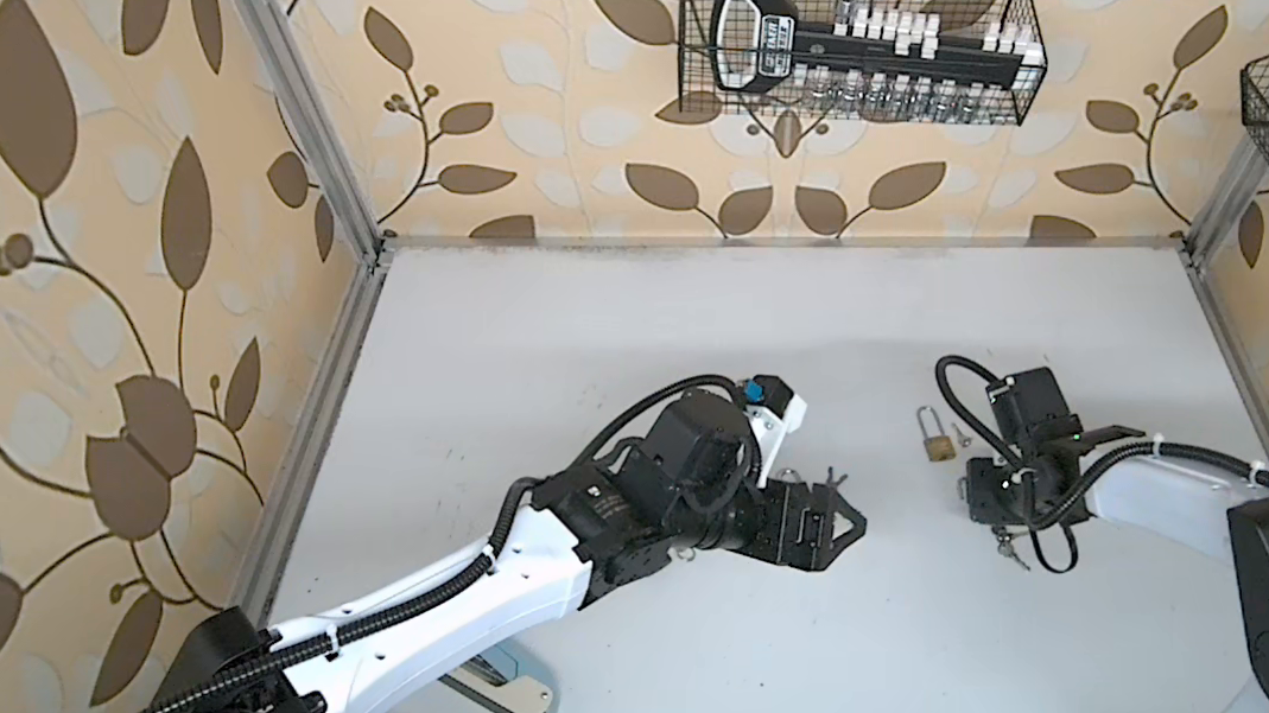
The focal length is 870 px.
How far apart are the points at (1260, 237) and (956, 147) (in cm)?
41.9
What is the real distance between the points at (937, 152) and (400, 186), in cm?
73.3
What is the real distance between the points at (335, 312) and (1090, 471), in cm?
100.5
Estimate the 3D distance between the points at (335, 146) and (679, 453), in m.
0.79
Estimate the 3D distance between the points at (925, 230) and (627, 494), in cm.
77.2
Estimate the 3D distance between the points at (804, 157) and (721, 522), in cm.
63.1
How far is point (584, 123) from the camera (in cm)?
112.1
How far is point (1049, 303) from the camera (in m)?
1.15
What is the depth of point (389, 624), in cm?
46.2
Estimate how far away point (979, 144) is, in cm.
113.9
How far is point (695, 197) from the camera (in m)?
1.21
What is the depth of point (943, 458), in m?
1.01
